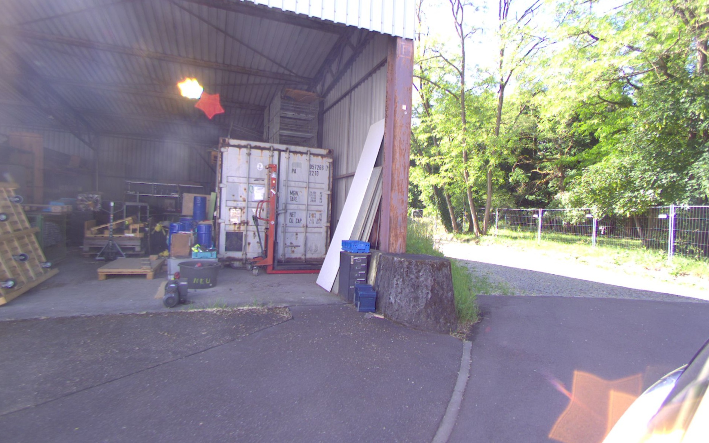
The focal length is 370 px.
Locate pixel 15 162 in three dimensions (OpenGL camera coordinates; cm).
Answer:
(-973, 162, -1052)

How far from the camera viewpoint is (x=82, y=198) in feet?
32.7

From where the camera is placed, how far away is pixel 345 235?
20.5ft

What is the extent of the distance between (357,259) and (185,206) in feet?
19.4

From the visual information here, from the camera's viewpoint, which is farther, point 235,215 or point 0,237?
point 235,215

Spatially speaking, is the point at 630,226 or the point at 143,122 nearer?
the point at 143,122

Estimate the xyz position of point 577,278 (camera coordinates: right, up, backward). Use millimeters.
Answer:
(5430, -1334, -9142)

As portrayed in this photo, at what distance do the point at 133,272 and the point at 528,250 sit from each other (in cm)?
1617

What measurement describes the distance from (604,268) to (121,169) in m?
19.3

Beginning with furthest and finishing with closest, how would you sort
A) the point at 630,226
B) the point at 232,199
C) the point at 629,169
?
the point at 630,226 > the point at 629,169 > the point at 232,199

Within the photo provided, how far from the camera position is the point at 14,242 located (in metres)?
5.29

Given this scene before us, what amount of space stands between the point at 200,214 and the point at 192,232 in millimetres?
1874

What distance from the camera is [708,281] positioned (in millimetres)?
9567

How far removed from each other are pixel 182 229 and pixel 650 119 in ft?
44.8

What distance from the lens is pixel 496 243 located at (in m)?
20.7

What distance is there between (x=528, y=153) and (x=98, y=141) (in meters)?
45.3

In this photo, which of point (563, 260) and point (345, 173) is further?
point (563, 260)

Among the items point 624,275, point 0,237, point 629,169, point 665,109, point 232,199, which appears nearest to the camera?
point 0,237

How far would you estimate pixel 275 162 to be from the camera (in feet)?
23.7

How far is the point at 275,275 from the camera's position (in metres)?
7.09

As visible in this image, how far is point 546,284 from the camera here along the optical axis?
8261mm

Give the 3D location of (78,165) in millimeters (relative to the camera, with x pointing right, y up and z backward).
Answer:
(-10282, 2025, -13684)

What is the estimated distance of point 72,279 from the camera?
19.1 feet
